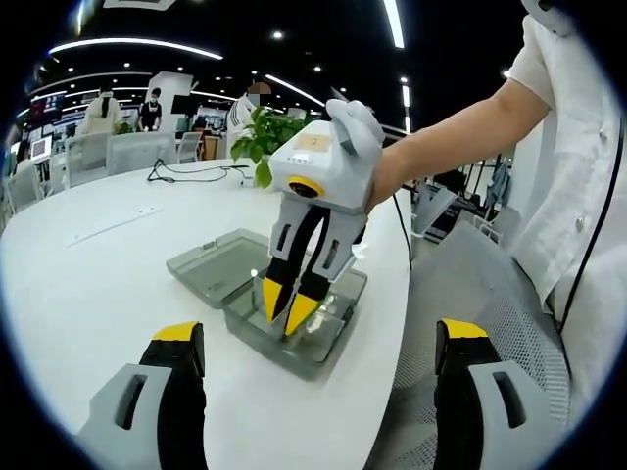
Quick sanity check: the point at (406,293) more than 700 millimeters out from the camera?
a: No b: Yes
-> a
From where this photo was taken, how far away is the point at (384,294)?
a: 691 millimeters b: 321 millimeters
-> b
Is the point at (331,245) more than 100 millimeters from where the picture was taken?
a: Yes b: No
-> a
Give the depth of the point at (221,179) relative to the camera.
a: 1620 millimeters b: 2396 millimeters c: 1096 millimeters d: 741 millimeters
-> d
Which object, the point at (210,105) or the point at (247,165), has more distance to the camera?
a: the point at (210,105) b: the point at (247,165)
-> a
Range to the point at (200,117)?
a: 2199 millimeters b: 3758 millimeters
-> b
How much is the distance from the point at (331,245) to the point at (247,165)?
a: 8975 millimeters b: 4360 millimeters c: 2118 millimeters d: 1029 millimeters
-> d
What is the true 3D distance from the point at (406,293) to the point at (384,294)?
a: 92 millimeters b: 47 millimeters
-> b
